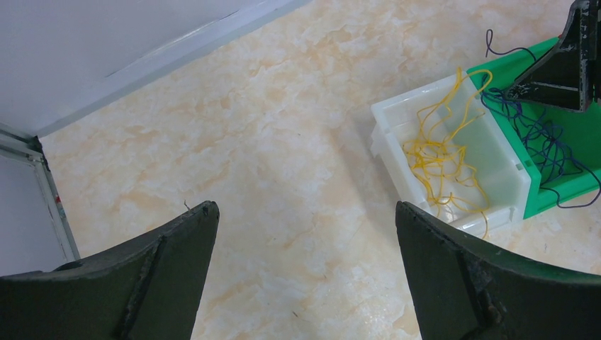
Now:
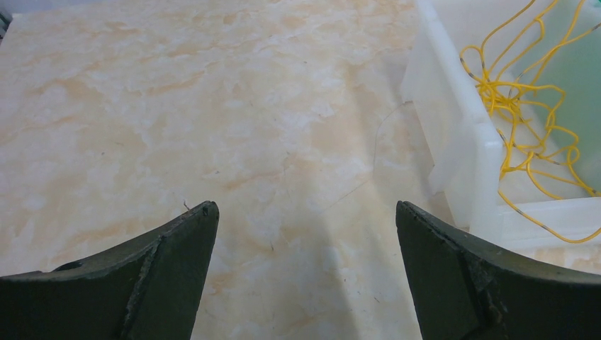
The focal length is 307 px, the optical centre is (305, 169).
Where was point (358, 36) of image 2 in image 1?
[329, 99]
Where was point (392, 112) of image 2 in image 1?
[368, 165]
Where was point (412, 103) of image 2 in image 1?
[379, 155]
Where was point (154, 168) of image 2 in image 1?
[233, 246]
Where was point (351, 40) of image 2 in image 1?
[325, 104]
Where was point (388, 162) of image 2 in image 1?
[374, 203]
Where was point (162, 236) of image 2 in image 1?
on the gripper
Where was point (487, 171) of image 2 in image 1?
hidden
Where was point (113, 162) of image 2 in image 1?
hidden
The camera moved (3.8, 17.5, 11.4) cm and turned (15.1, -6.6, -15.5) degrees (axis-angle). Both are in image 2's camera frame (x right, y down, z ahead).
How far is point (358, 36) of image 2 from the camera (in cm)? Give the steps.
In image 1: (329, 99)
Lens distortion: small
Corrected for the turn = (329, 99) rotated by (-15.1, 6.6, 15.5) degrees = (371, 193)
Disparity in y = 193 - 36 = 157 px
Pixels from centre = 193 - 169 = 24 px
Depth = (focal length * move down - pixels from centre * move ahead) / disparity = (307 * 17.5 - 24 * 11.4) / 157 = (5372.5 - 273.6) / 157 = 5098.9 / 157 = 32.5 cm
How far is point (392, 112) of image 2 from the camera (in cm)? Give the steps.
In image 1: (368, 165)
Lens distortion: small
Corrected for the turn = (368, 165) rotated by (-15.1, 6.6, 15.5) degrees = (396, 271)
Disparity in y = 271 - 112 = 159 px
Pixels from centre = 271 - 169 = 102 px
Depth = (focal length * move down - pixels from centre * move ahead) / disparity = (307 * 17.5 - 102 * 11.4) / 159 = (5372.5 - 1162.8) / 159 = 4209.7 / 159 = 26.5 cm
